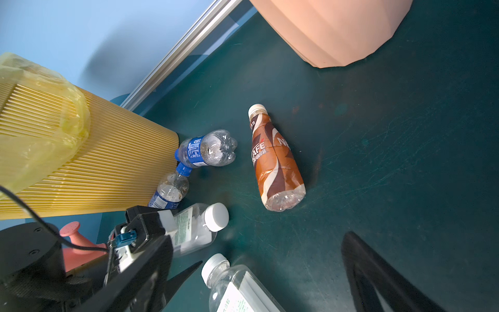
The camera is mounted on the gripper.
If the white-cap bottle at (200, 221) is pushed straight away from the brown bottle at (281, 185), which way does the white-cap bottle at (200, 221) slide in the image, right or left?
Left.
Relative to the white-cap bottle at (200, 221), does the brown bottle at (281, 185) belong to the background or the foreground of the shot?
The foreground.
If the brown bottle at (281, 185) were pushed directly away from the white-cap bottle at (200, 221), would it move to the right or left in the image?
Right.
